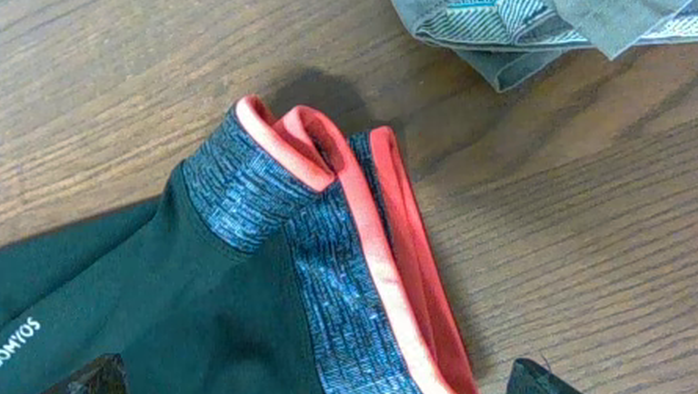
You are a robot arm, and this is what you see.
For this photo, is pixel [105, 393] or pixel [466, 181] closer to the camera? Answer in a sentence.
Of pixel [105, 393] and pixel [466, 181], the lower depth value goes to pixel [105, 393].

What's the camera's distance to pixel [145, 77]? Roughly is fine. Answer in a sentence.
The estimated depth of pixel [145, 77] from the camera is 29 centimeters.

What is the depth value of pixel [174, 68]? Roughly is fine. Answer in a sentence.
The distance between the lens and pixel [174, 68] is 29 centimeters.

